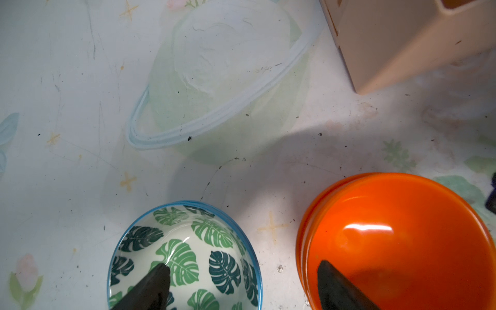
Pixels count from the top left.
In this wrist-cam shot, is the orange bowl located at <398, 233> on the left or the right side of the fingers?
The side of the gripper that the orange bowl located at <398, 233> is on is the right.
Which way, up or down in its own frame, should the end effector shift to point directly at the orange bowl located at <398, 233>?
In the gripper's own frame, the vertical direction toward the orange bowl located at <398, 233> is down.
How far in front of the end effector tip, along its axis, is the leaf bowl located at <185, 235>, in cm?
Along the gripper's pointing direction, the leaf bowl located at <185, 235> lies ahead of the fingertips by 6 cm.
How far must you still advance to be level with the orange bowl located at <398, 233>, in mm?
Only counting the approach direction, the orange bowl located at <398, 233> is forward of the fingertip plane by 38 mm.
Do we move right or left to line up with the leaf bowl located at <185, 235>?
Compared with the jaws, the leaf bowl located at <185, 235> is off to the left.
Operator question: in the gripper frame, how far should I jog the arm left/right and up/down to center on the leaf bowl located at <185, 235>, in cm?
The alignment correction needed for the leaf bowl located at <185, 235> in the end effector's frame is 6 cm left and 5 cm down.
